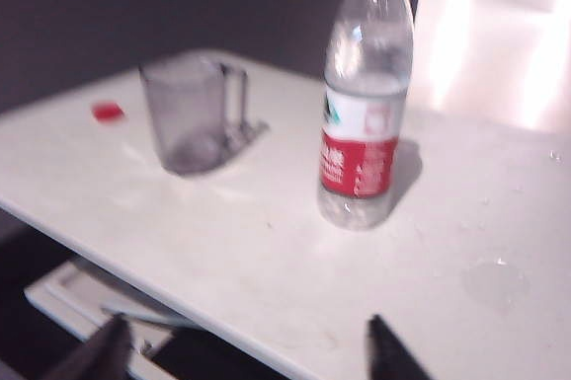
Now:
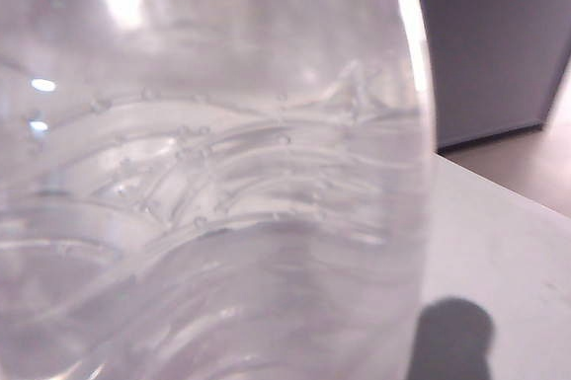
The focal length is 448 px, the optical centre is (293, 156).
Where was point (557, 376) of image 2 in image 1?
[413, 149]
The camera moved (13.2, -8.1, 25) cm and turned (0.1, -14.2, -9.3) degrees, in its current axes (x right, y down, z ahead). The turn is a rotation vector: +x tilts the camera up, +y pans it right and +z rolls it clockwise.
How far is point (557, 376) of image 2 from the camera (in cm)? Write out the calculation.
Match in image 1: (413, 149)
Lens distortion: small
Corrected for the turn = (413, 149) rotated by (-0.1, 14.2, 9.3) degrees = (542, 180)
Shift in y = 180 - 376 = -196 px
Pixels from centre = 180 - 156 = 24 px
Depth = (focal length × move down - pixels from centre × move ahead) / shift = (448 × (-8.1) - 24 × 25) / (-196) = (-3628.8 - 600) / (-196) = -4228.8 / (-196) = 21.6 cm
